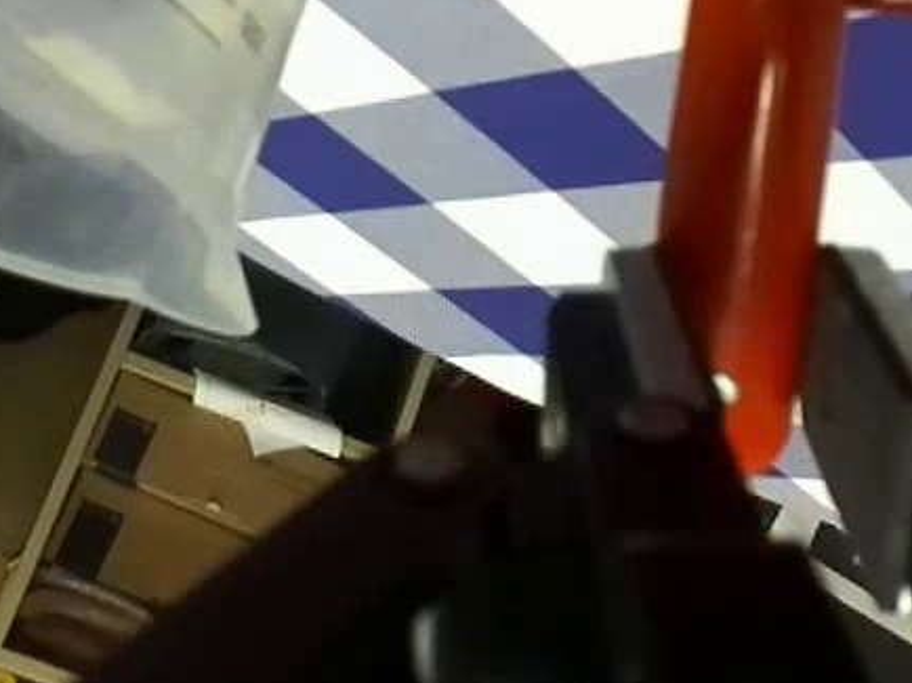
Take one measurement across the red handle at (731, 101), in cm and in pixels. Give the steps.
Actual size ≈ 1.6 cm
Edge pixels: (676, 95), (833, 114)
Size in pixels = √((833 − 676)² + (114 − 95)²) = 158 px
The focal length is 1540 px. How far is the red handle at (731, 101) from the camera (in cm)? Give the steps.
Distance = focal length × actual size / size in pixels = 1540 × 1.6 / 158 = 15.6 cm
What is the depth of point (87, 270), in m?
0.238
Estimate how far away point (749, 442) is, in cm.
16.2
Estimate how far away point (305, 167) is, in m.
0.402
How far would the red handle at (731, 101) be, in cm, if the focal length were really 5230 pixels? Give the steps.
Distance = focal length × actual size / size in pixels = 5230 × 1.6 / 158 = 53.0 cm
